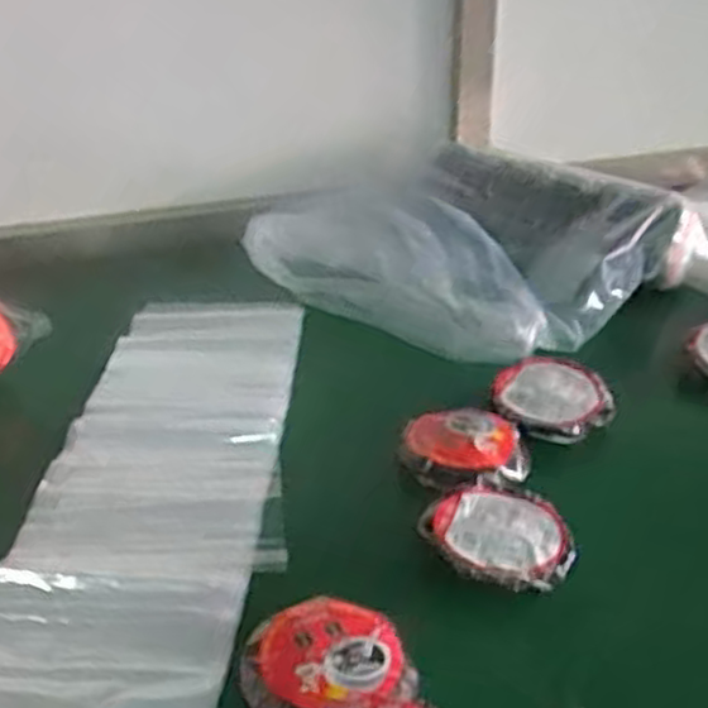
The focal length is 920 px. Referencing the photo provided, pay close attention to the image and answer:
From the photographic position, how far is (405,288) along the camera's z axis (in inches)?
61.22

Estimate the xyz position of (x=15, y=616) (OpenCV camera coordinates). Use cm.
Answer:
(-37.8, 29.3, 101.7)

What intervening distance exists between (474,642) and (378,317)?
64.9 centimetres

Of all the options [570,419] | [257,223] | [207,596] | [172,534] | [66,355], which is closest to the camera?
[207,596]

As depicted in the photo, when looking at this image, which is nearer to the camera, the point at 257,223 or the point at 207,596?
the point at 207,596

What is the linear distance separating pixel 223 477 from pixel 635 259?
0.812 meters

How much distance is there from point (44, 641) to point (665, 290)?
127.6cm

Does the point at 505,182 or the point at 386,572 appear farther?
the point at 505,182

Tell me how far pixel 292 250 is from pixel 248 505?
2.062 feet

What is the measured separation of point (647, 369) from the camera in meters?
1.533

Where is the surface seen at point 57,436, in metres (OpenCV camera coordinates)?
(-0.440, 0.123, 1.364)

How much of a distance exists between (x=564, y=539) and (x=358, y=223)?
708 mm

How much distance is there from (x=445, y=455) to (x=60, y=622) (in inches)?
21.03

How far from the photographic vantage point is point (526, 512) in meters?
1.157

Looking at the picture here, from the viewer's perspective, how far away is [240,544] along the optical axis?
1124 mm

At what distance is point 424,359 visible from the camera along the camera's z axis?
1539 millimetres

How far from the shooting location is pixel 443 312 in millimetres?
1533

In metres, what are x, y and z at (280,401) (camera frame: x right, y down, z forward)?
(-0.114, 0.073, 1.417)

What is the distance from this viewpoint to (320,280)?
5.420 feet

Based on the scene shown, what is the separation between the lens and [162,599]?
1032 millimetres

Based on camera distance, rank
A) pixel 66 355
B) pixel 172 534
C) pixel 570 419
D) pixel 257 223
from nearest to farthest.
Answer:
pixel 172 534 < pixel 570 419 < pixel 66 355 < pixel 257 223

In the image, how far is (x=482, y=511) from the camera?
1.159m
